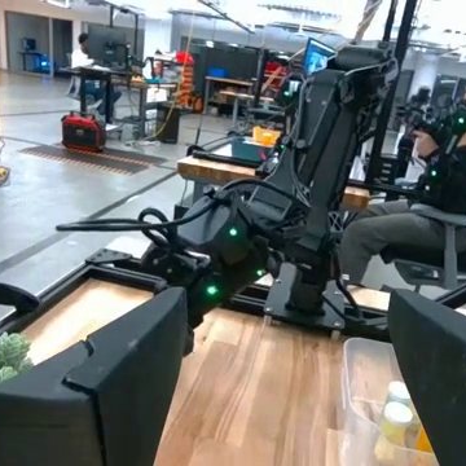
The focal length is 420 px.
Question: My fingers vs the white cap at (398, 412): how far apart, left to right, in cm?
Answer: 12.9 cm right.

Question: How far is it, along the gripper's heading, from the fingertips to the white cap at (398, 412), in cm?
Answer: Approx. 23.5 cm.

